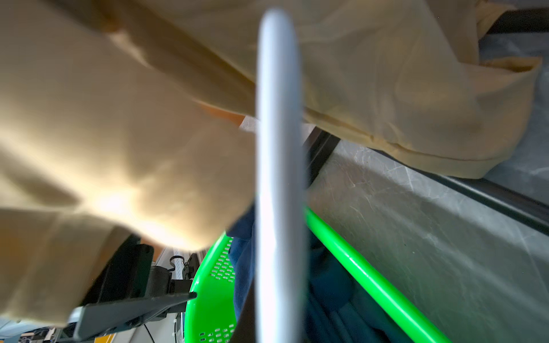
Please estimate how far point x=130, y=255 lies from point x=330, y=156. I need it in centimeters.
30.0cm

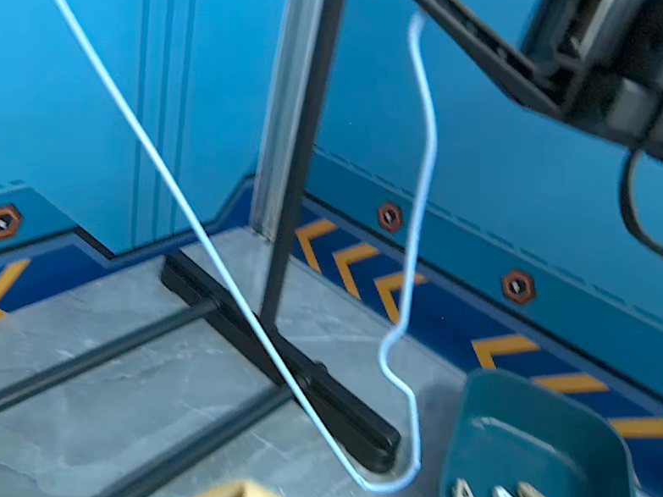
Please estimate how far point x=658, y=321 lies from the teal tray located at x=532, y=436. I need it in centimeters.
18.3cm

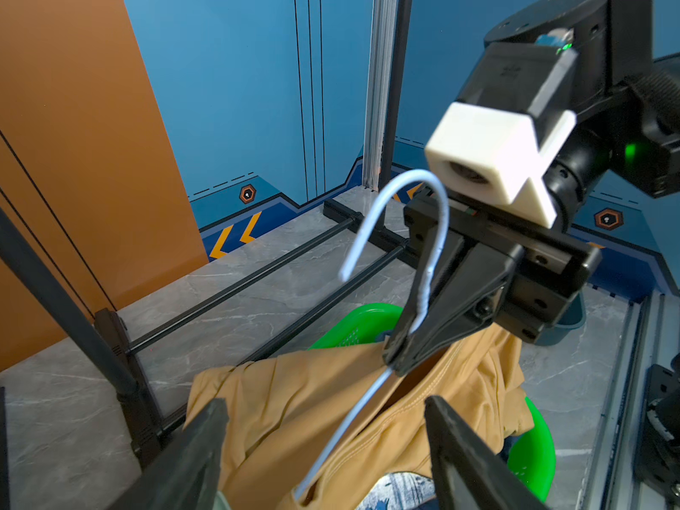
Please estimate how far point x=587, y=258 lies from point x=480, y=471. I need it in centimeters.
12.4cm

